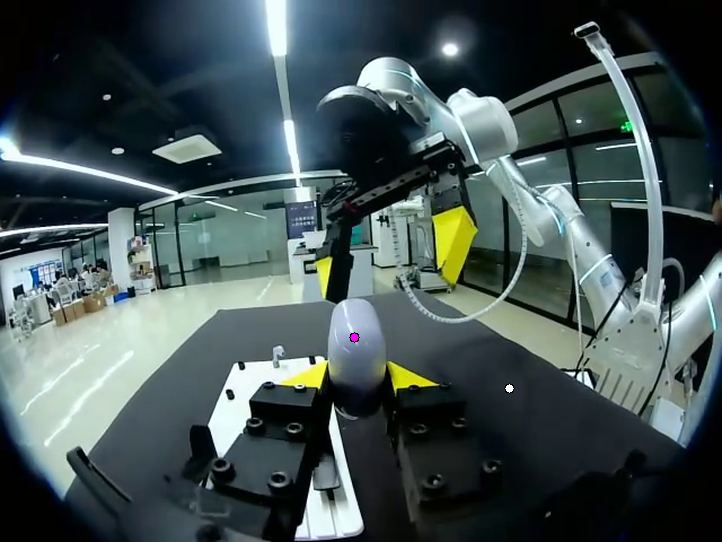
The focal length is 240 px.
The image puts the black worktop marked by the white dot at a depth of 24 centimetres.
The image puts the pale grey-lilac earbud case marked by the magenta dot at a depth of 9 centimetres.
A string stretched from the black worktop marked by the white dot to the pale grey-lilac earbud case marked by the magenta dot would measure 28 centimetres.
